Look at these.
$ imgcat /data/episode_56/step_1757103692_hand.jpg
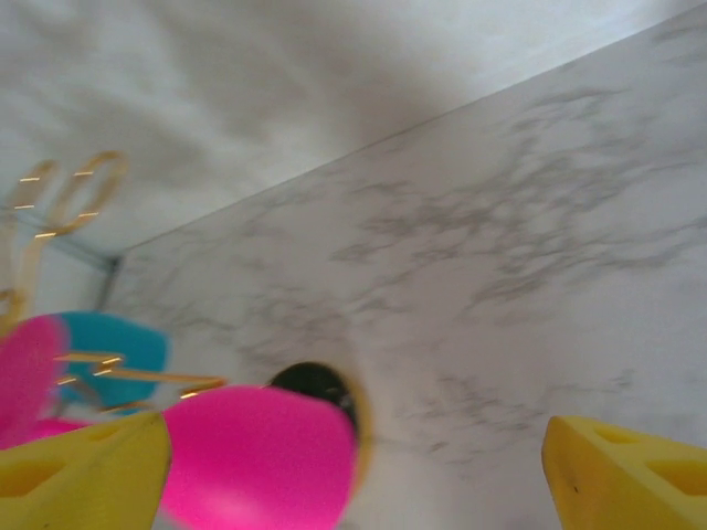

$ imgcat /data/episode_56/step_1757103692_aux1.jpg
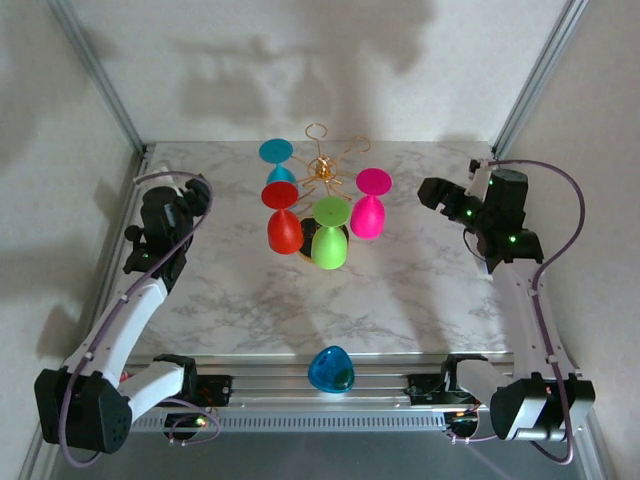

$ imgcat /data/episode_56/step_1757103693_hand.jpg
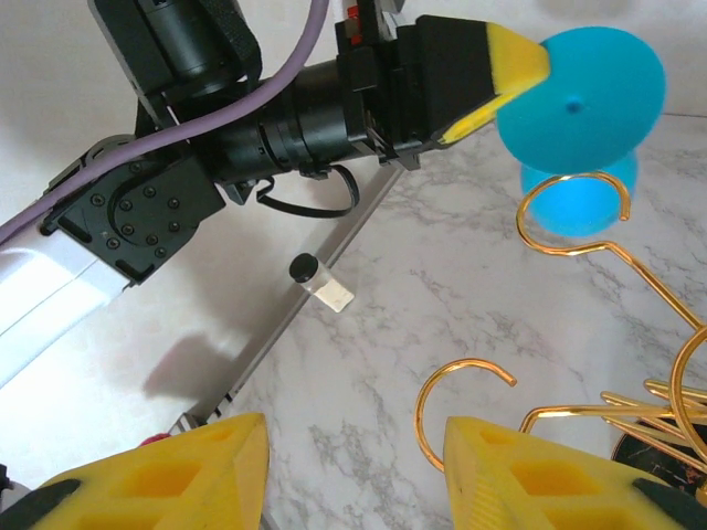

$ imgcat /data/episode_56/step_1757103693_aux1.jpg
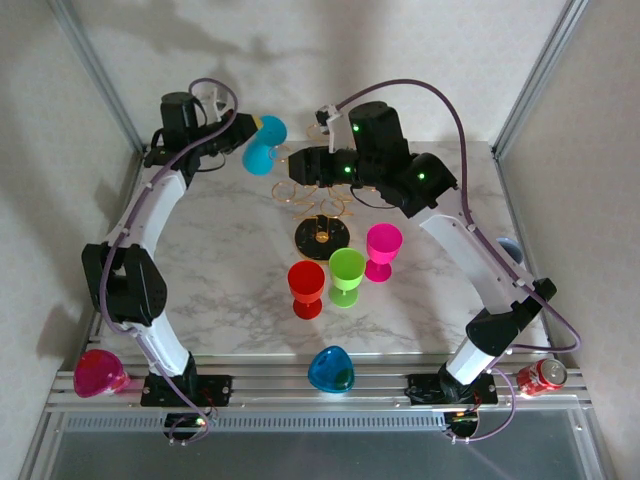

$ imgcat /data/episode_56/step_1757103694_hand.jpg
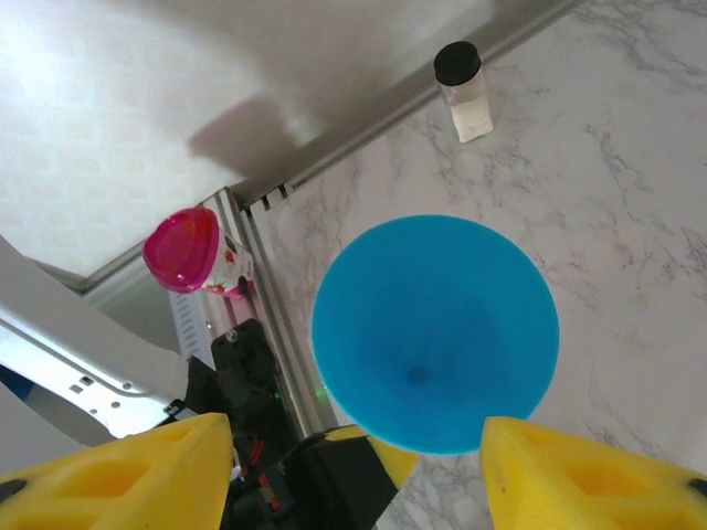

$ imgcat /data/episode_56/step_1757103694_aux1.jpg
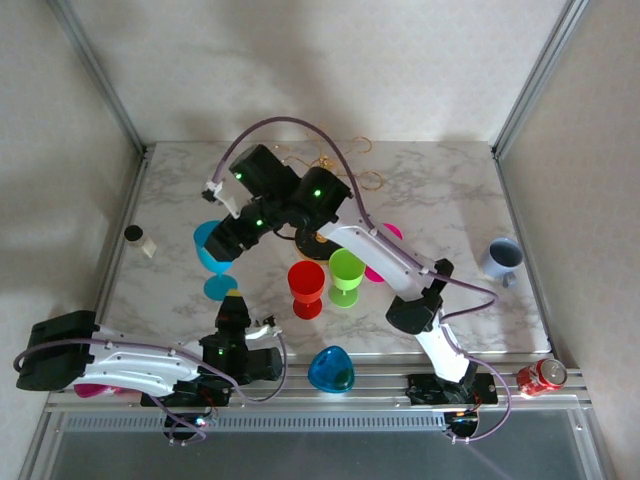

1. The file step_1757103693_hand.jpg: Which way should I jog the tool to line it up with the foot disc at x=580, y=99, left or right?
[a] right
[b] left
a
